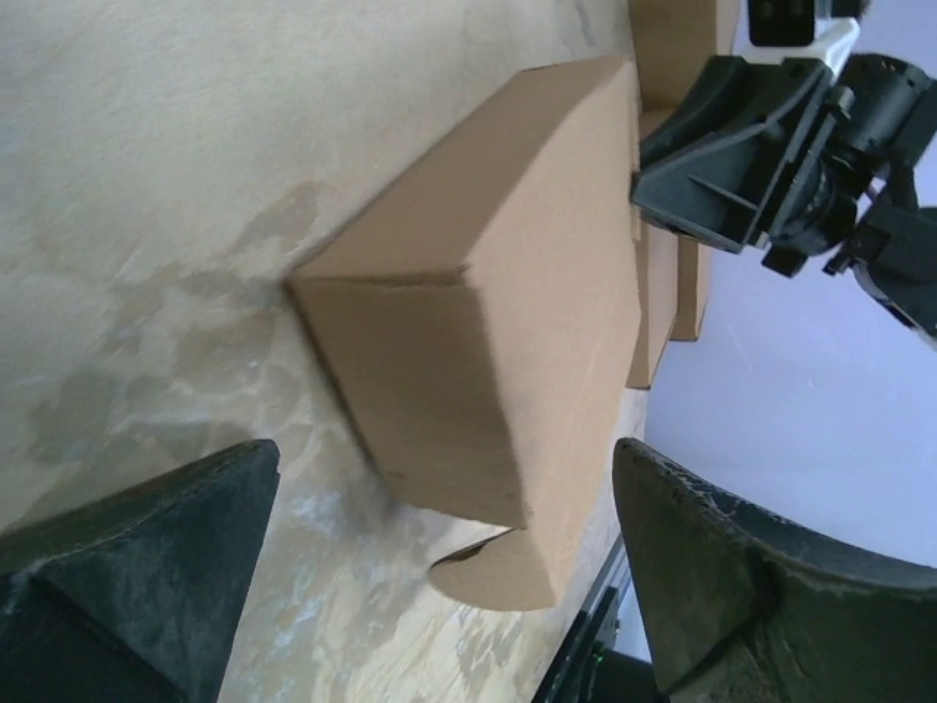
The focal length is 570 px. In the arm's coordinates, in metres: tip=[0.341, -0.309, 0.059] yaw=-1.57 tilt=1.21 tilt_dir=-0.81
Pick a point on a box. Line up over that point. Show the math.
Box: pixel (473, 308)
Where the gripper would land: (309, 430)
Error right in the picture ≈ -0.012 m, ignoring height (the point only appears right of the landing spot because of the viewpoint)
Error up in the picture ≈ 0.038 m
Picture right, in the arm's axes = (cos(yaw), sin(yaw)) = (cos(-1.57), sin(-1.57)) = (0.001, -1.000)
Picture up, in the arm's axes = (-sin(yaw), cos(yaw)) = (1.000, 0.001)
Move = error right * picture right + error up * picture up = -0.012 * (0.001, -1.000) + 0.038 * (1.000, 0.001) = (0.038, 0.012) m
New position = tip + move = (0.341, -0.309) + (0.038, 0.012) = (0.379, -0.297) m
Distance to move = sqrt(0.038^2 + 0.012^2) = 0.040 m
Lined up already (within 0.02 m)? 0.040 >= 0.02, so no
